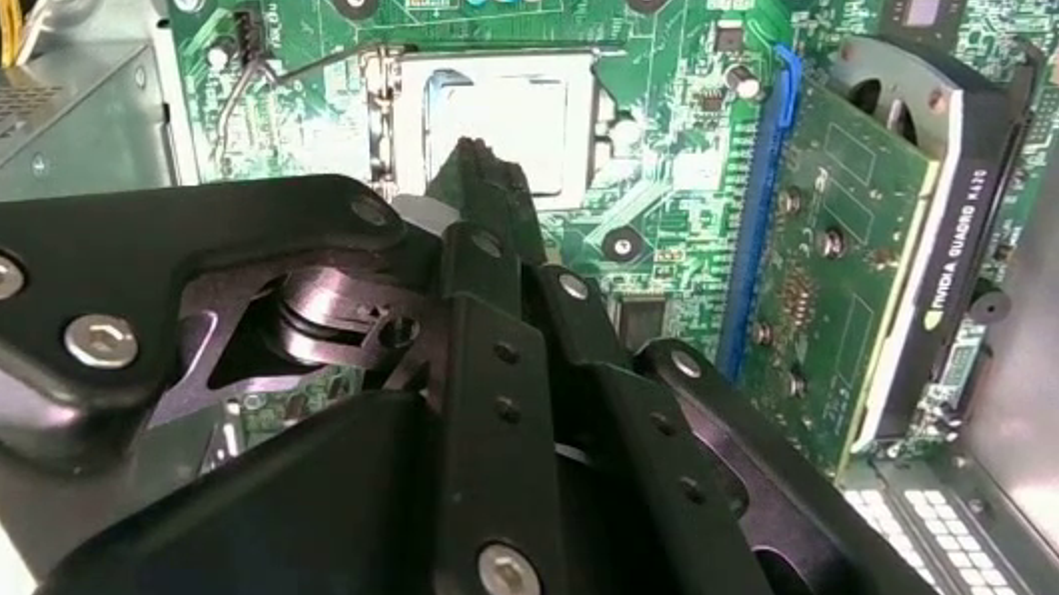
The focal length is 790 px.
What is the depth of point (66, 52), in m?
0.214
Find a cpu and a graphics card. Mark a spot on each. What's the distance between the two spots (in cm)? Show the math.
Cpu: pixel (510, 112), depth ~ 21.4 cm
Graphics card: pixel (868, 250), depth ~ 17.0 cm
Offset in the image plane ~ 8.1 cm
Depth offset = 21.4 - 17.0 = 4.4 cm
Total distance = sqrt(offset in the image plane**2 + depth offset**2) = sqrt(8.1**2 + 4.4**2) = 9.2 cm
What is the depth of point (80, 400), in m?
0.067
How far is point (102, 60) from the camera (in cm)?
20.6
